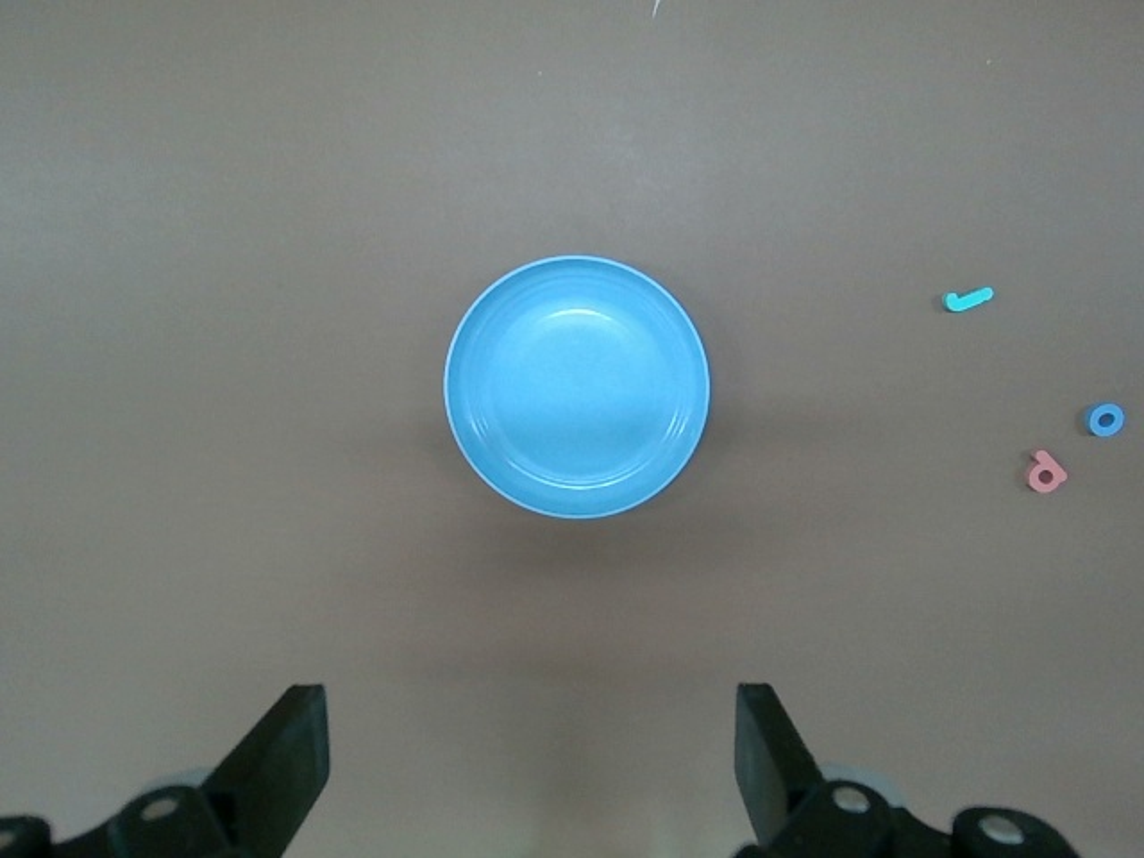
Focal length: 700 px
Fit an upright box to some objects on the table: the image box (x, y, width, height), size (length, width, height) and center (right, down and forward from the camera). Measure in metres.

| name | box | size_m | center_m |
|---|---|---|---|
| blue plate | [445, 256, 265, 262] | [0.193, 0.192, 0.018] | [0.003, -0.029, 0.531] |

